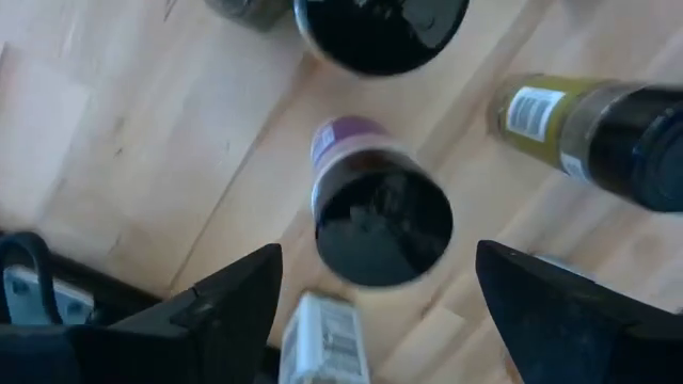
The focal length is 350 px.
Across and up/down, how far is the black-capped jar at (380, 218) from where the TCP is pointing? Roughly is fine. Spell it out.
one millimetre right / thirteen millimetres up
